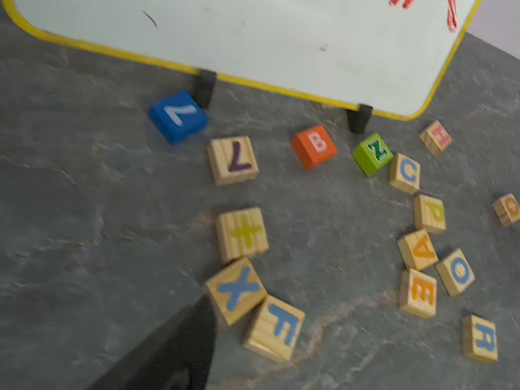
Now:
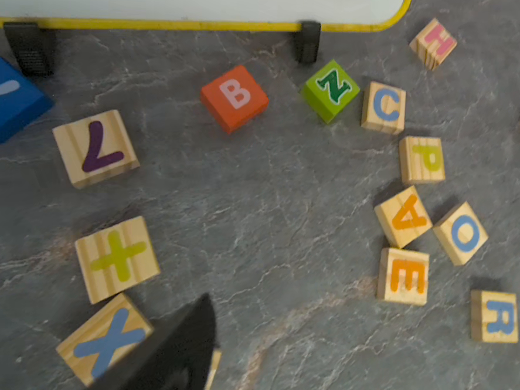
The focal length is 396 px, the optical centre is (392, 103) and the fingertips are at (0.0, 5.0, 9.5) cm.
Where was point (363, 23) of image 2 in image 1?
[397, 113]
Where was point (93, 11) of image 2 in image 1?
[246, 72]
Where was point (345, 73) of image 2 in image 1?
[383, 143]
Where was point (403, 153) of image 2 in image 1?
[417, 206]
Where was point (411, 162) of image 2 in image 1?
[424, 212]
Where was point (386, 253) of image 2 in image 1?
[407, 272]
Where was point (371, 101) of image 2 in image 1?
[398, 165]
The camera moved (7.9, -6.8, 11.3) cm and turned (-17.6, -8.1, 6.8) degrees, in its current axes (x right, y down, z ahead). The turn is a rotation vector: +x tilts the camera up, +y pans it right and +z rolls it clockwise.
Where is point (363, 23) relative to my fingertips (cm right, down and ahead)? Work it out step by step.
Match in image 1: (397, 113)
Lens distortion: small
Without the rotation = (397, 113) rotated by (17.6, 8.1, -6.8) degrees = (449, -16)
Parallax in x = 449 - 363 = 86 px
Pixels from centre = 449 - 392 = 57 px
Depth = (focal length * move right - pixels from centre * move ahead) / parallax = (396 * 7.9 - 57 * 11.3) / 86 = (3128.4 - 644.1) / 86 = 2484.3 / 86 = 28.9 cm
Right of the camera: about -2.1 cm
Down from the camera: about -5.5 cm
Offset = (right, down, depth) - fingertips = (-2.1, -5.5, 28.9) - (0.0, 5.0, 9.5) = (-2.1, -10.5, 19.4) cm
Is that point where the fingertips would close? no
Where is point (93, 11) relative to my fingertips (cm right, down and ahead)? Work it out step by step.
Match in image 1: (246, 72)
Lens distortion: small
Without the rotation = (246, 72) rotated by (17.6, 8.1, -6.8) degrees = (290, -38)
Parallax in x = 290 - 93 = 197 px
Pixels from centre = 290 - 392 = -102 px
Depth = (focal length * move right - pixels from centre * move ahead) / parallax = (396 * 7.9 - (-102) * 11.3) / 197 = (3128.4 - (-1152.6)) / 197 = 4281 / 197 = 21.7 cm
Right of the camera: about -16.5 cm
Down from the camera: about -4.8 cm
Offset = (right, down, depth) - fingertips = (-16.5, -4.8, 21.7) - (0.0, 5.0, 9.5) = (-16.5, -9.8, 12.2) cm
Is that point where the fingertips would close? no
